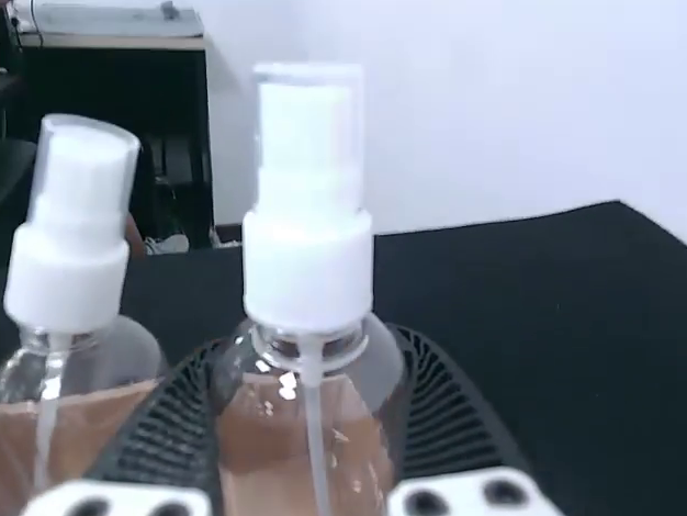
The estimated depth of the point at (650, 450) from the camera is 8.8 in.
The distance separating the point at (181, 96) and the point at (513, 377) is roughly 61.4 in.
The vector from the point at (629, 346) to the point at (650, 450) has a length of 2.7 in.
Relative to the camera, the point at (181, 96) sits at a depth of 62.0 in.
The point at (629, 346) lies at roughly 10.9 in from the camera.
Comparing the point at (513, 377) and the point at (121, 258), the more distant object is the point at (513, 377).
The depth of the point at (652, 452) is 8.8 in.
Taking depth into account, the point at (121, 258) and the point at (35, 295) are 0.8 in apart.
